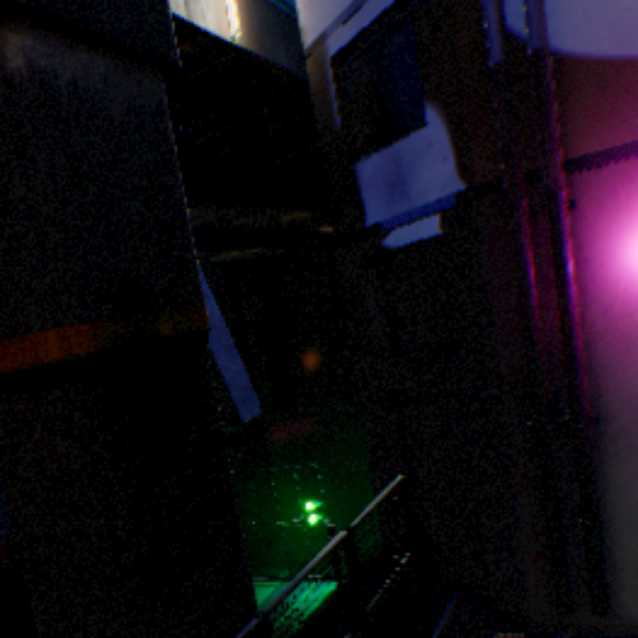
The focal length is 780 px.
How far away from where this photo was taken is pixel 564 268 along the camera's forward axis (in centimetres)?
992

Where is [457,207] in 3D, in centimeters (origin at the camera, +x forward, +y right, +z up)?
(1090, 158, 123)

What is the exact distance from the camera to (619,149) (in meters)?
10.1

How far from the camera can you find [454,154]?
1081 cm

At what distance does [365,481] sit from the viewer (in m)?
40.2

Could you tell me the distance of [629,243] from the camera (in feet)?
33.0

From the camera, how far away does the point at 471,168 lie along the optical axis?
10.6 meters

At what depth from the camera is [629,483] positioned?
10150 millimetres

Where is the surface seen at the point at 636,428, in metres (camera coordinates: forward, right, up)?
(10.11, 3.63, -1.45)

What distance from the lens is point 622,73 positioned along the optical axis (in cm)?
1003

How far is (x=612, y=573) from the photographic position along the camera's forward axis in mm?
10244
